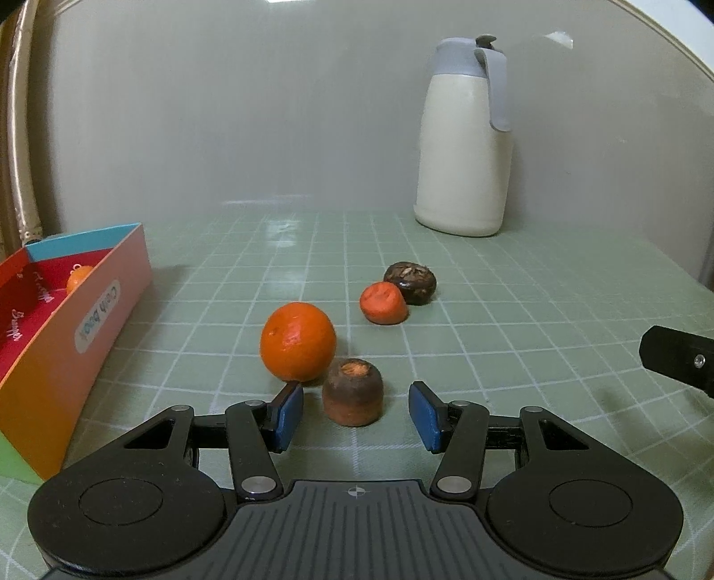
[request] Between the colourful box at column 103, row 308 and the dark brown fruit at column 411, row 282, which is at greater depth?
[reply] the dark brown fruit
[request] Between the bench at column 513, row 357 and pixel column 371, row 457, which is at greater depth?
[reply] the bench at column 513, row 357
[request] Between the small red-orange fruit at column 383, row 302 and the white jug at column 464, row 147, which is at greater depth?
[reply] the white jug
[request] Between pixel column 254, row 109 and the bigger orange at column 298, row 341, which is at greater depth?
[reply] pixel column 254, row 109
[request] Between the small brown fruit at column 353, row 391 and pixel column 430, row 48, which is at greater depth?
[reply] pixel column 430, row 48
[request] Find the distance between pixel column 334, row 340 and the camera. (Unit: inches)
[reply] 6.8 in
